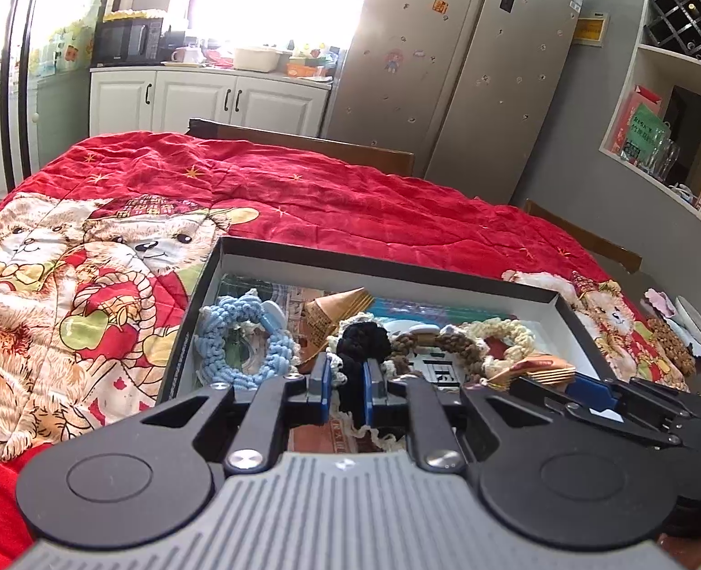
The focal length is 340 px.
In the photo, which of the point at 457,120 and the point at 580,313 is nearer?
the point at 580,313

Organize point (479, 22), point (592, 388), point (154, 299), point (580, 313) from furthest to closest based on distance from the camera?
point (479, 22)
point (580, 313)
point (154, 299)
point (592, 388)

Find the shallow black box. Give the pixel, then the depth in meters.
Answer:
(382, 267), 0.255 meters

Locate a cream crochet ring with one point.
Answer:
(504,337)

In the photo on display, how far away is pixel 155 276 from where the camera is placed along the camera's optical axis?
229 mm

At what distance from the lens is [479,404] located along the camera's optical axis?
0.084m

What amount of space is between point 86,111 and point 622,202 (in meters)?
2.657

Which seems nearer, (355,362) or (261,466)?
(261,466)

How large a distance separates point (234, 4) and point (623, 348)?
2.324 meters

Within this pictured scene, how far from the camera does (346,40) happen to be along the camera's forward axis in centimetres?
106.9

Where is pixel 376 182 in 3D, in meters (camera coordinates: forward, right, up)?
(0.486, 0.039, 0.153)

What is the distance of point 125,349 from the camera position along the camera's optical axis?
17.0 centimetres

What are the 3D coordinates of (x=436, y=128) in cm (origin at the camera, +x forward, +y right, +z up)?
(123.2, 35.0, 63.2)

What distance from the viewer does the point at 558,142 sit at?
1199 millimetres

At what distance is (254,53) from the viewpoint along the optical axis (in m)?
1.347

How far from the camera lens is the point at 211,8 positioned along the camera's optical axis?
140.2 cm

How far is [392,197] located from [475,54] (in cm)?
106.5

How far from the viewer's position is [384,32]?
3.231 feet

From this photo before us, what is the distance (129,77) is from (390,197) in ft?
5.579

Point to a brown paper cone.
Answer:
[332, 310]

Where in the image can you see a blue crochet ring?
(241, 351)
